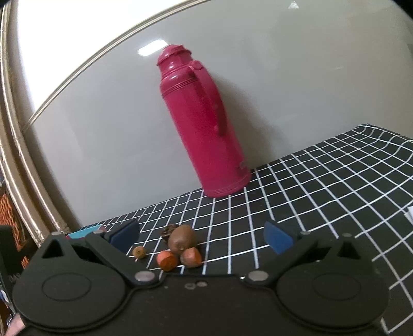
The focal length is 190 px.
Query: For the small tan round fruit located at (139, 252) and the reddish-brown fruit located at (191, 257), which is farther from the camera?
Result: The small tan round fruit
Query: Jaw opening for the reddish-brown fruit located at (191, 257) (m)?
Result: 0.033 m
